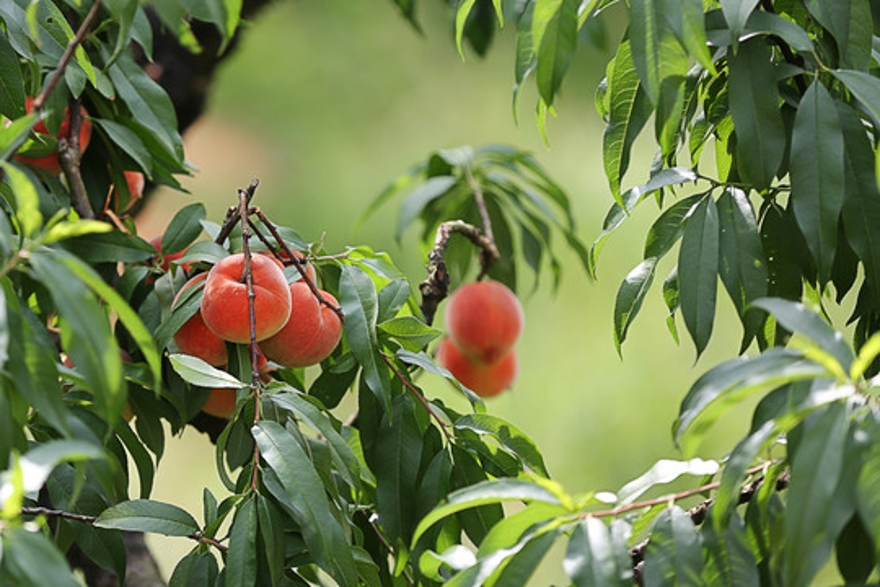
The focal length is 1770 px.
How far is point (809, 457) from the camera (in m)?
0.976
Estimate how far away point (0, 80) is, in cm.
136.4
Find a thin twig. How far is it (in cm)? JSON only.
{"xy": [95, 519], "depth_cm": 125.7}
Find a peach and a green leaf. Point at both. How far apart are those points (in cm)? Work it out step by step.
Peach: pixel (199, 333), depth ~ 141.8 cm
Green leaf: pixel (818, 175), depth ~ 119.4 cm
Offset in the image plane ~ 46.1 cm
Depth offset = 141.8 - 119.4 = 22.4 cm
Straight-line distance = sqrt(offset in the image plane**2 + depth offset**2) = sqrt(46.1**2 + 22.4**2) = 51.3 cm
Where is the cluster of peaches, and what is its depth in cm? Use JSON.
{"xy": [272, 318], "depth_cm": 136.6}
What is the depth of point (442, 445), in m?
1.399
